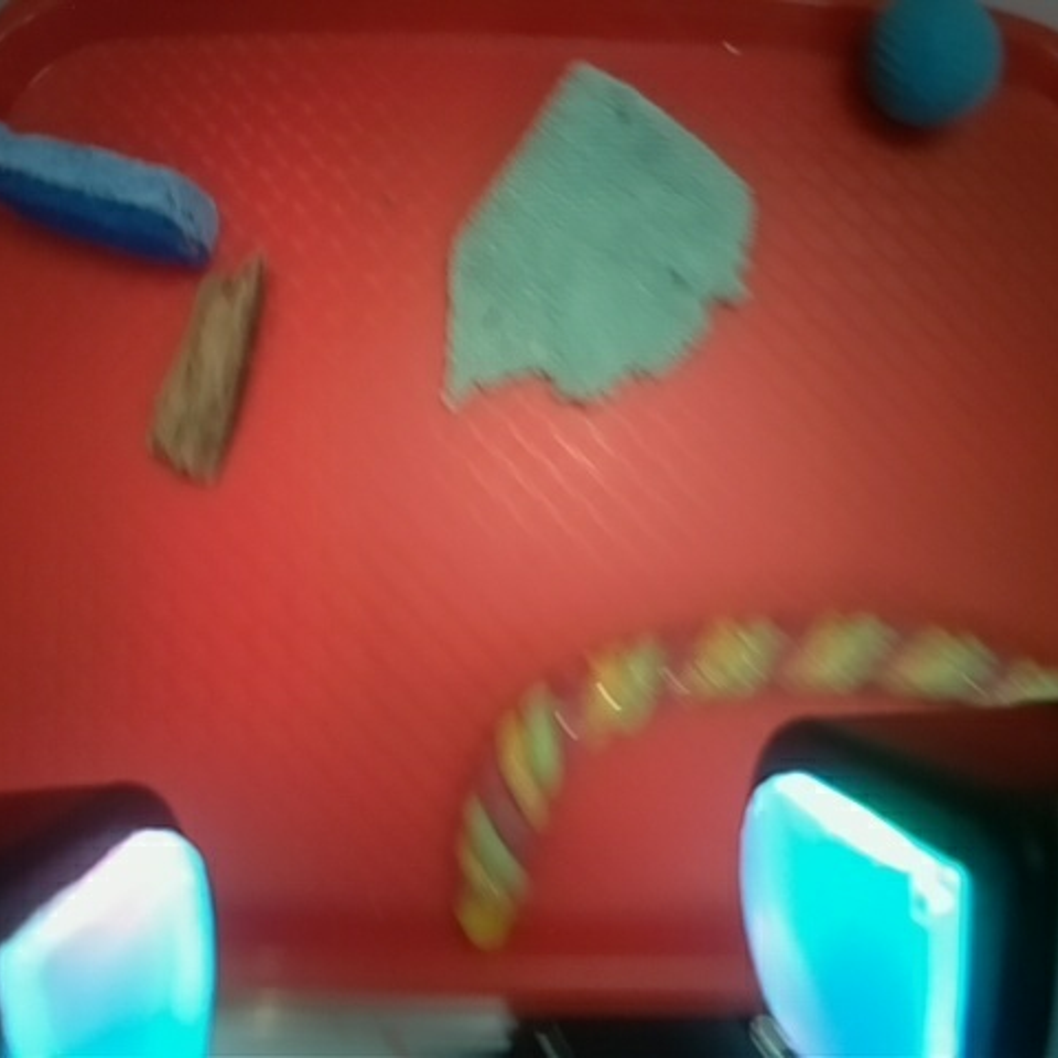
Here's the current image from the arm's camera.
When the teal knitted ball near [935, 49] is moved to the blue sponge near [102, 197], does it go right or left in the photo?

left

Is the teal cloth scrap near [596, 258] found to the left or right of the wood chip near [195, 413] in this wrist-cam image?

right

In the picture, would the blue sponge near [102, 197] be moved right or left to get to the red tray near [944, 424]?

right

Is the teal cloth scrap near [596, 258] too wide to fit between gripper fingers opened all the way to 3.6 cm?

yes

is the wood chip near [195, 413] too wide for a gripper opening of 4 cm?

no

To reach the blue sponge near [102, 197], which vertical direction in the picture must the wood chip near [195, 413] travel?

up

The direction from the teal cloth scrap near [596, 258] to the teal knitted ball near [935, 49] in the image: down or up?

up

